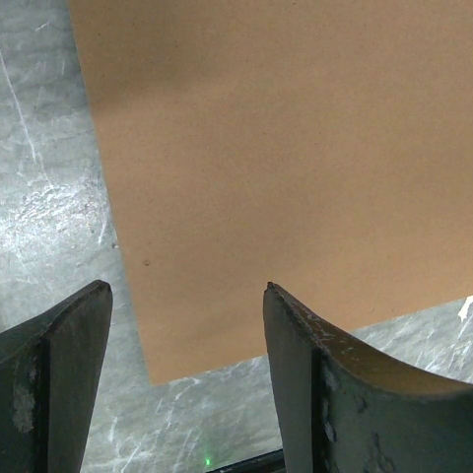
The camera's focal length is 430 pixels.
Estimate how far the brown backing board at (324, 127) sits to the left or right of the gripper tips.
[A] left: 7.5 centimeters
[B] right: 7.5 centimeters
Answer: B
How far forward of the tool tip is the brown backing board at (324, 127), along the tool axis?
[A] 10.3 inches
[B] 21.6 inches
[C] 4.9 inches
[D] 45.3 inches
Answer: C
